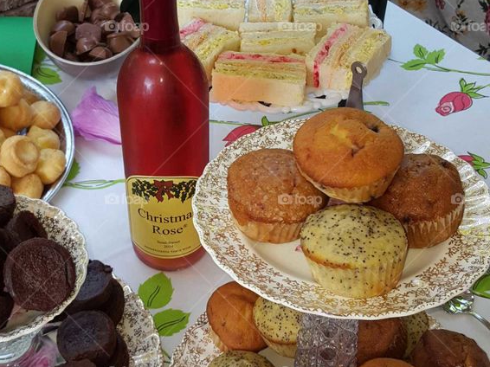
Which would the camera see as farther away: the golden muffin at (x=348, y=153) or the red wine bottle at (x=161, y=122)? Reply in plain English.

Of the golden muffin at (x=348, y=153) and the red wine bottle at (x=161, y=122), the one farther from the camera is the red wine bottle.

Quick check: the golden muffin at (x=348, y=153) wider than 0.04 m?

yes

